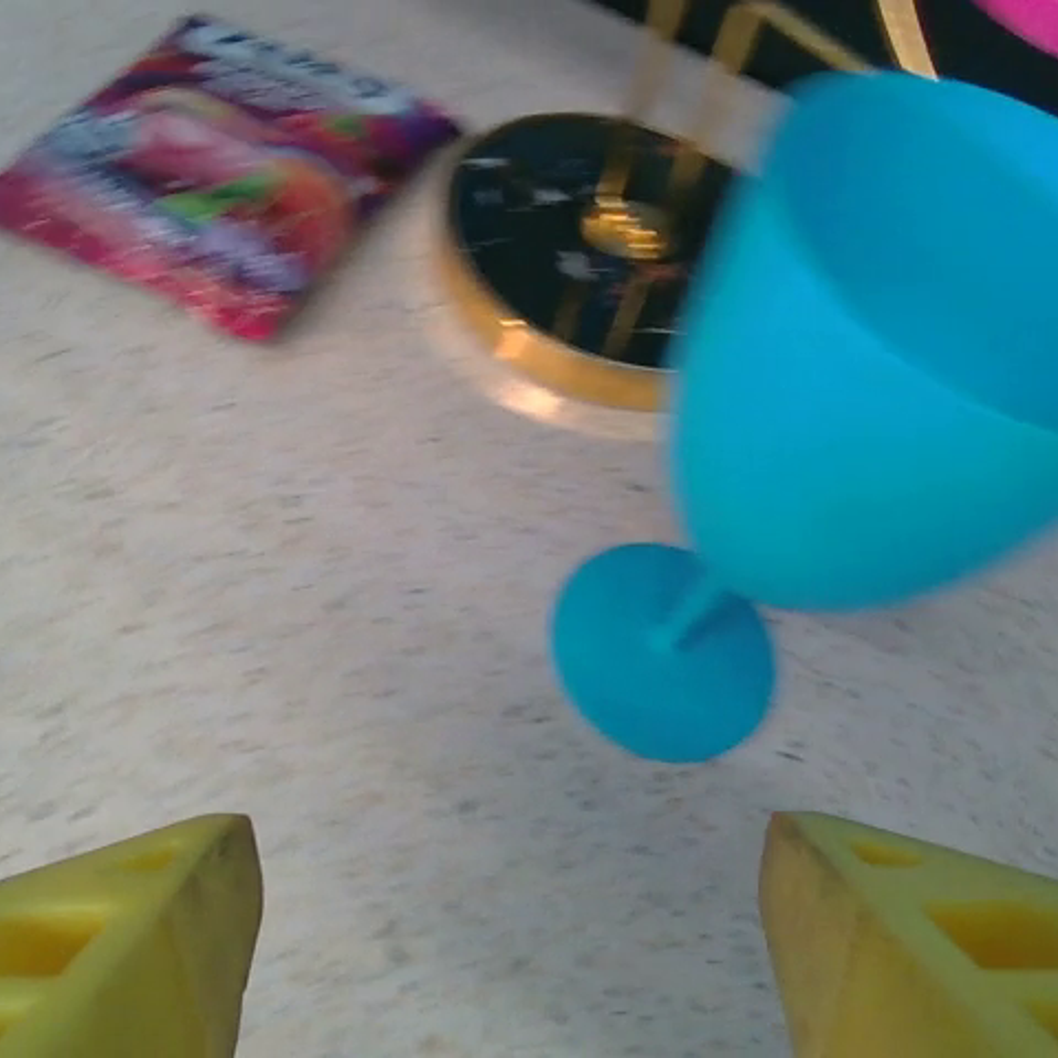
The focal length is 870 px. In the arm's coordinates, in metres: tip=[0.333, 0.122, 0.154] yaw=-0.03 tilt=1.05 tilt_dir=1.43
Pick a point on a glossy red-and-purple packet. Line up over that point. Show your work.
Glossy red-and-purple packet: at (206, 177)
Where the gripper would land: (404, 993)
Offset right in the picture ≈ -0.089 m
Offset up in the picture ≈ 0.254 m
Picture right, in the arm's axes = (cos(yaw), sin(yaw)) = (cos(-0.03), sin(-0.03)) = (1.000, -0.030)
Picture up, in the arm's axes = (-sin(yaw), cos(yaw)) = (0.030, 1.000)
Move = offset right · picture right + offset up · picture up = -0.089 · (1.000, -0.030) + 0.254 · (0.030, 1.000) = (-0.081, 0.257) m
New position = tip + move = (0.333, 0.122) + (-0.081, 0.257) = (0.252, 0.379) m
Distance to move = √((-0.081)² + 0.257²) = 0.269 m
Lined up before moving (within 0.02 m)? 0.269 ≥ 0.02, so no
